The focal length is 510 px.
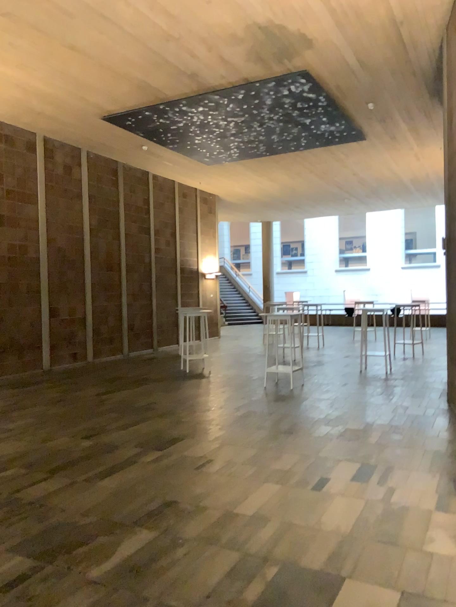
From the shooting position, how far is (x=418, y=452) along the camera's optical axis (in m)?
4.57

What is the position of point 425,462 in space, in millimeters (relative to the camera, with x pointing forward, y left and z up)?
(4355, -1691, -1387)

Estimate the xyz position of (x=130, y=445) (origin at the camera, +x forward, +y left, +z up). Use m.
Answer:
(4.94, 0.96, -1.41)

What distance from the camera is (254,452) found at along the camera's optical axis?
15.4ft

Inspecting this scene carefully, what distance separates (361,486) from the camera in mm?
3908

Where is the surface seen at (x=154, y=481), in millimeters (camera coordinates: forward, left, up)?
(4086, 603, -1455)

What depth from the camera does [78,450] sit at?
189 inches

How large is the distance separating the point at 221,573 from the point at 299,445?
2.25m

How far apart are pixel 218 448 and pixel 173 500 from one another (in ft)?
3.90

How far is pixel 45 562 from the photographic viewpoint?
2.89 meters

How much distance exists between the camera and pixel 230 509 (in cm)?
354

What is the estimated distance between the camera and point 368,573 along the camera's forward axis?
107 inches

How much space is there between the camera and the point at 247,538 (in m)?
3.13

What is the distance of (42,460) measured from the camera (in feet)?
14.9

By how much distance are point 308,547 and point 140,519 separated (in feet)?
3.77
